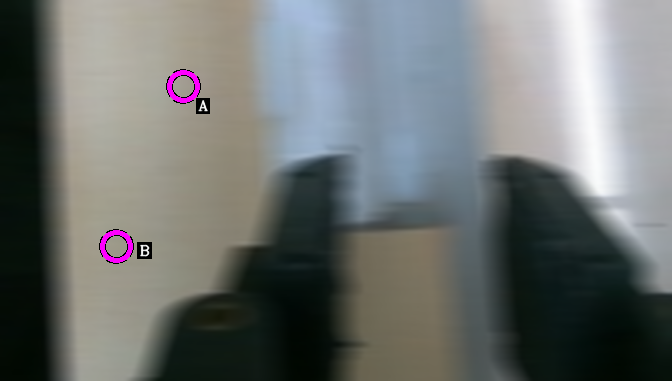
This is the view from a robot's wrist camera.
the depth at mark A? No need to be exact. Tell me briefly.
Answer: Mark A is at a depth of 190 mm.
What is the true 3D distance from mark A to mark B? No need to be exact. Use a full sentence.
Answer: Measured point to point, mark A and mark B are 49 mm apart.
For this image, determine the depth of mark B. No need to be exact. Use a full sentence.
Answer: The picture puts mark B at a depth of 190 mm.
